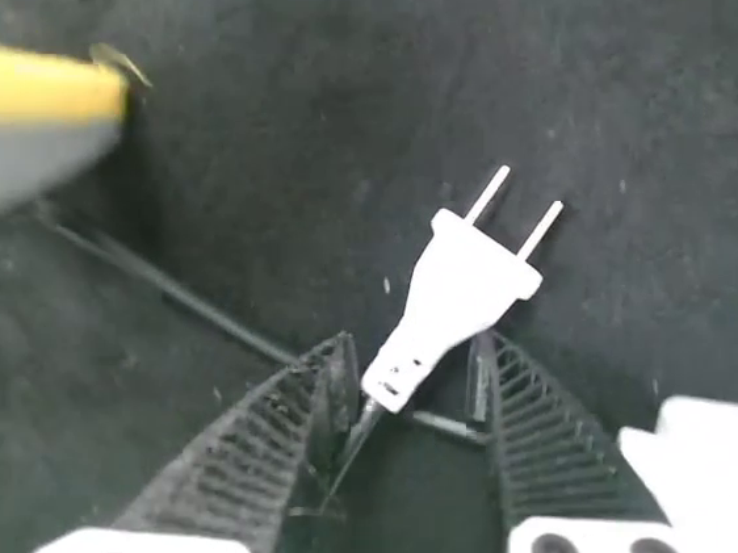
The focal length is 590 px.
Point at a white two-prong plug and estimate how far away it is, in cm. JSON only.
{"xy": [460, 287], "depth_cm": 11.7}
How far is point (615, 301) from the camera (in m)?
0.12
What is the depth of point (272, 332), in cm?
13.4
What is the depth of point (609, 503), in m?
0.08
